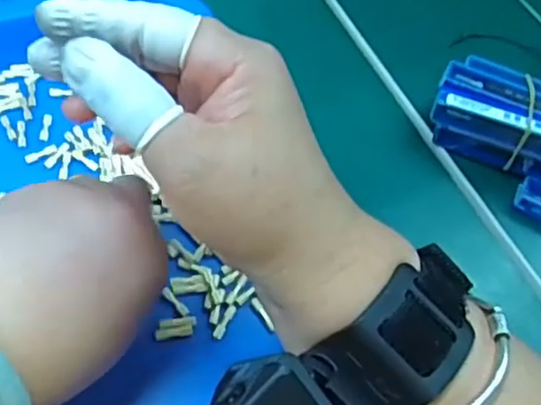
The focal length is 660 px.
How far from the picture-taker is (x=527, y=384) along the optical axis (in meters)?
0.23

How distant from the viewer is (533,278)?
35.1cm

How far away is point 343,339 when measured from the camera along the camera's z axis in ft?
0.74

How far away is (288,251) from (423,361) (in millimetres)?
55

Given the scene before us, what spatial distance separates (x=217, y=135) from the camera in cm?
20.0

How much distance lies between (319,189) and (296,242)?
0.02 metres

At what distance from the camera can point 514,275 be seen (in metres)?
0.35

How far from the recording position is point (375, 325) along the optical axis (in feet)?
0.72

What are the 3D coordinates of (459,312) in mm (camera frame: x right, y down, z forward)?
(64, 36, 231)

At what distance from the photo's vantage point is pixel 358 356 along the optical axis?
0.742 feet

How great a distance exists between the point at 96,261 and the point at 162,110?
0.07 meters

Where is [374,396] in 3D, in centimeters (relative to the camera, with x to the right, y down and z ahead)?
(3.4, 6.4, 22.9)

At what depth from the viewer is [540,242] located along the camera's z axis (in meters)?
0.36

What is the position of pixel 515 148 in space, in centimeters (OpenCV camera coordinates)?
(13.3, -3.0, 36.2)

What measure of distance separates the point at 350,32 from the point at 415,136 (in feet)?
0.28

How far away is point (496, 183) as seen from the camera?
1.251 feet
